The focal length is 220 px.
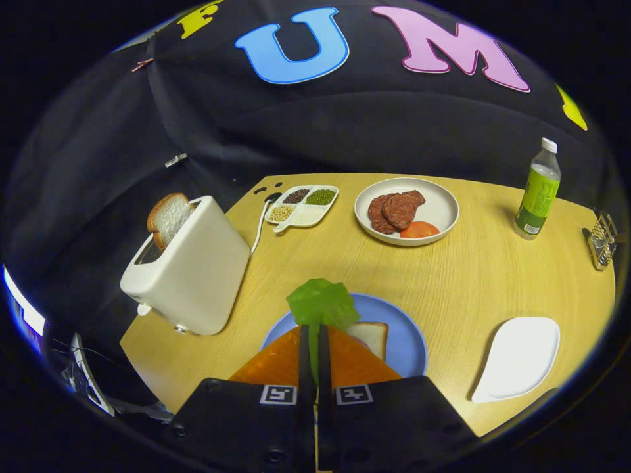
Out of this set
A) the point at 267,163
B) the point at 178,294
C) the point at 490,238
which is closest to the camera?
the point at 178,294

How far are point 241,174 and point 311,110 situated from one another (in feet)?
1.46

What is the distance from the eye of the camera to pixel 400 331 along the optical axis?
0.23 meters

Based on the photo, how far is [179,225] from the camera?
0.28 m

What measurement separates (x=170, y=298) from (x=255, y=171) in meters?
0.69

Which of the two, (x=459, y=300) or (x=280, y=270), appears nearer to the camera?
(x=459, y=300)

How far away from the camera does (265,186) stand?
69.6 centimetres

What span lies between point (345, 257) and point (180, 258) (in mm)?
261

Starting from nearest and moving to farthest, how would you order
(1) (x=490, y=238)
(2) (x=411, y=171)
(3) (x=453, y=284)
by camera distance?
(3) (x=453, y=284) → (1) (x=490, y=238) → (2) (x=411, y=171)

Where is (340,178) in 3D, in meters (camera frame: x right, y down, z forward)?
(0.070, -0.192, 0.596)

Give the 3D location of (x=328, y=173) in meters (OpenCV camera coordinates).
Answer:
(0.041, -0.224, 0.644)

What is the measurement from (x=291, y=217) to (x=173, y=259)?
28.7 centimetres

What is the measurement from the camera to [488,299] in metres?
0.22

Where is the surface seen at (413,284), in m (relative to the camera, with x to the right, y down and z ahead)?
(0.145, 0.081, 0.288)

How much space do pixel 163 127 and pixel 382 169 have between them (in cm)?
91.8

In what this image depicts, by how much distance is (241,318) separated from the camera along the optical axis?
316 mm

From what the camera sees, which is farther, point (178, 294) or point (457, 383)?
point (178, 294)

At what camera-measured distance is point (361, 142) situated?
0.54 meters

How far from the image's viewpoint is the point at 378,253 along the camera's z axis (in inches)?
13.97

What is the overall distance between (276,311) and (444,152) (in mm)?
573

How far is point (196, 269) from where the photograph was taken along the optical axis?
27.0 cm

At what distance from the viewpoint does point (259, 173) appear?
0.79 m

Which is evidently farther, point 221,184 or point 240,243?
point 221,184
